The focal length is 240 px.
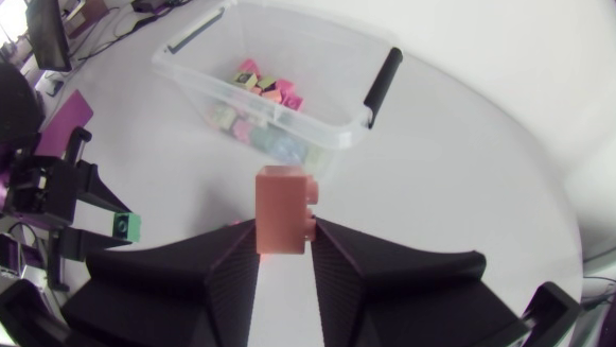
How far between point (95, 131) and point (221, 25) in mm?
409

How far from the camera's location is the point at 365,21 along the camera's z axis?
1.636 ft

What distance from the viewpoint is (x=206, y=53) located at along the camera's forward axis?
32.2 centimetres

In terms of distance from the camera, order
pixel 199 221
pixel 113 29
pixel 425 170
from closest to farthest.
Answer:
pixel 199 221, pixel 425 170, pixel 113 29

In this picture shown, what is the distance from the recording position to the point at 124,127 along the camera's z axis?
408mm

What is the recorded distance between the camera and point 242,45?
37.2cm

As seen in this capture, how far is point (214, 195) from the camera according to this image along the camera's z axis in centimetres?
35.0

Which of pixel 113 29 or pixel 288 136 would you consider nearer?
pixel 288 136

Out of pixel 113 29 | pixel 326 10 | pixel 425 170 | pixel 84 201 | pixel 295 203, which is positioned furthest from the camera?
pixel 113 29

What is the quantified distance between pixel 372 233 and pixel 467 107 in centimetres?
35.8

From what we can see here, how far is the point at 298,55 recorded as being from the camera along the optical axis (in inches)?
13.75

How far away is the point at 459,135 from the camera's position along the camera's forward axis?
40.1cm

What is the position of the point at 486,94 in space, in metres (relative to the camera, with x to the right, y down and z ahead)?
(0.443, -0.182, 0.451)

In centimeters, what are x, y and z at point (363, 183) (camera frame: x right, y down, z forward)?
(8.4, 1.5, 36.1)

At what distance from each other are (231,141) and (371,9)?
0.44 meters

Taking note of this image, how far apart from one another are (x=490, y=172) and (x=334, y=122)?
1.057 ft

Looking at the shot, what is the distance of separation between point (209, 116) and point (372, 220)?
0.976 ft

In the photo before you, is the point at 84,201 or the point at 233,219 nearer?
the point at 84,201

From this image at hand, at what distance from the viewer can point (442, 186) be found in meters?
0.36

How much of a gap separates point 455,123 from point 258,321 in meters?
0.48

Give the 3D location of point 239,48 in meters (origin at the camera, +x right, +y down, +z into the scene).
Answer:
(-0.119, -0.221, 0.373)

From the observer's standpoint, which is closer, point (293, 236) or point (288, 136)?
point (293, 236)

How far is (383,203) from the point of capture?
0.35 metres
